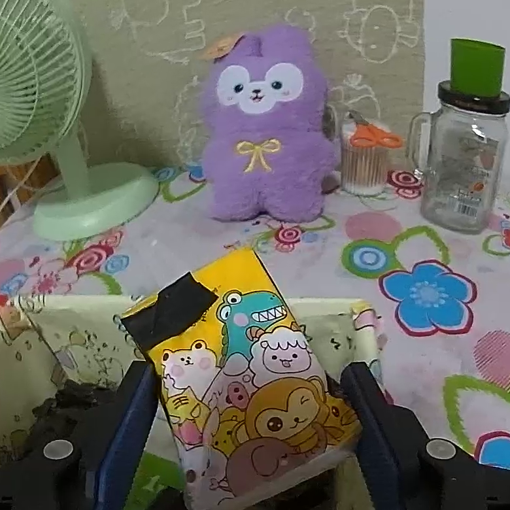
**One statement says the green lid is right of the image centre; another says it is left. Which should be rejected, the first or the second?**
The second

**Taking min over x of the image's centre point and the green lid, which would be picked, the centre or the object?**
The centre

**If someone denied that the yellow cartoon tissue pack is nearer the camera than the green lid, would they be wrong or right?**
Wrong

